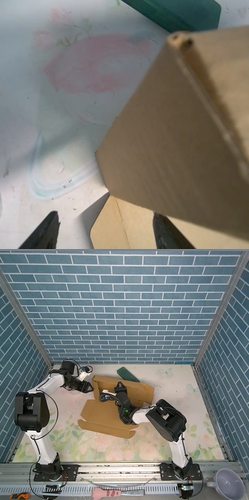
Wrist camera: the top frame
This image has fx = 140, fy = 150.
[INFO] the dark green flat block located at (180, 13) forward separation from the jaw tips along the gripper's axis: 20.6 centimetres
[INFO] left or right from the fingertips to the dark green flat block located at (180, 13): right
